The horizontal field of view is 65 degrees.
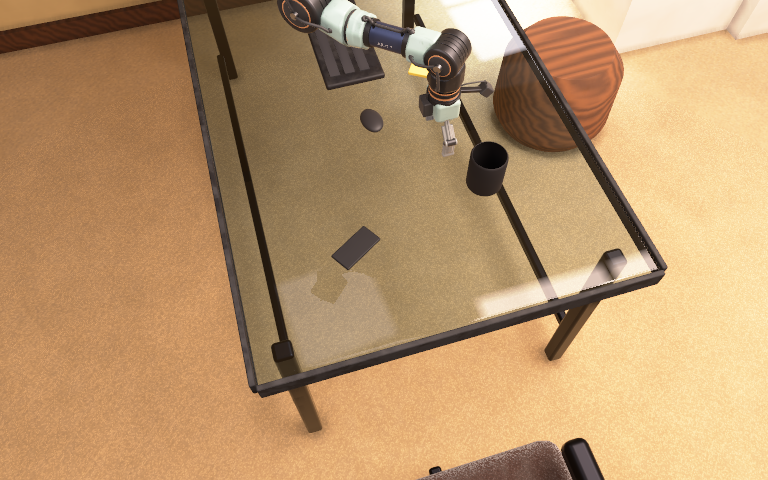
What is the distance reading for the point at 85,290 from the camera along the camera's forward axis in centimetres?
228.2

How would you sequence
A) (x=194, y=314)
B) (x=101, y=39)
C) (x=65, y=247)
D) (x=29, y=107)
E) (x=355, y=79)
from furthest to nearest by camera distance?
(x=101, y=39), (x=29, y=107), (x=65, y=247), (x=194, y=314), (x=355, y=79)

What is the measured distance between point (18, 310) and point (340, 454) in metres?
1.31

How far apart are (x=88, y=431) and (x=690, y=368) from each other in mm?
2057

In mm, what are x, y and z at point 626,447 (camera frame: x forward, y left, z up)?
(1976, -789, -675)

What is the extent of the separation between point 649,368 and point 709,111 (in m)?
1.30

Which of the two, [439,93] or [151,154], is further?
[151,154]

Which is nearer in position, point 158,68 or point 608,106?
point 608,106

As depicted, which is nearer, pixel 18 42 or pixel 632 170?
pixel 632 170

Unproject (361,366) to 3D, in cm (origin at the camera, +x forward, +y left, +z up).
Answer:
(138.3, 5.1, -28.8)

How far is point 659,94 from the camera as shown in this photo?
2768mm

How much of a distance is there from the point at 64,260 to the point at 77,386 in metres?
0.53

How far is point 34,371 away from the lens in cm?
212.2

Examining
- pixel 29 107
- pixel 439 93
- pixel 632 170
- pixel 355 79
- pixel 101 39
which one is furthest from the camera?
pixel 101 39

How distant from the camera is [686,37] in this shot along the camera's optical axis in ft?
9.68

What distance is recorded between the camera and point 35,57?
2.92 m

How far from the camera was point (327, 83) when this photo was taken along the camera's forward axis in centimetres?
177.4

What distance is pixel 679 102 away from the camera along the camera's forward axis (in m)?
2.74

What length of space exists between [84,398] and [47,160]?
43.69 inches

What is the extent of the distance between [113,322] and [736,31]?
3.07 m

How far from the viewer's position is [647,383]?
6.835ft

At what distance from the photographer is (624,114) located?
8.883ft

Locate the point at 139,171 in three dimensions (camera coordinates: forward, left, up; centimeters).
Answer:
(256.6, 103.4, 29.0)
